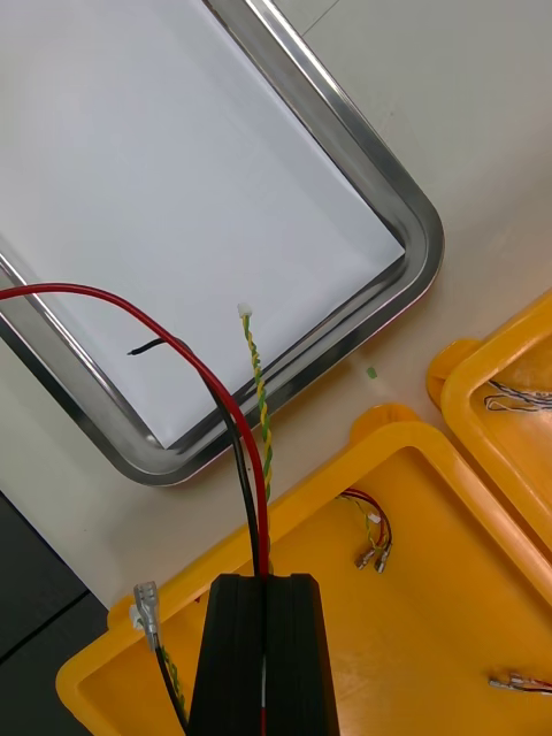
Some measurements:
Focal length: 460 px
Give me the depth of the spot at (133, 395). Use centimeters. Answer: 32.3 cm
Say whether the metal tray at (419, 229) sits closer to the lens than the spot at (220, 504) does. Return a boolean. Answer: true
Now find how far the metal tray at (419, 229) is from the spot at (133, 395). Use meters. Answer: 0.216 m
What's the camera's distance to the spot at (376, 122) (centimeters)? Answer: 27.8 cm
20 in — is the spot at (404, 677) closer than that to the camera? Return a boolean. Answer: true
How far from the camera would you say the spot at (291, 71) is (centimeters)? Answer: 25.7 cm
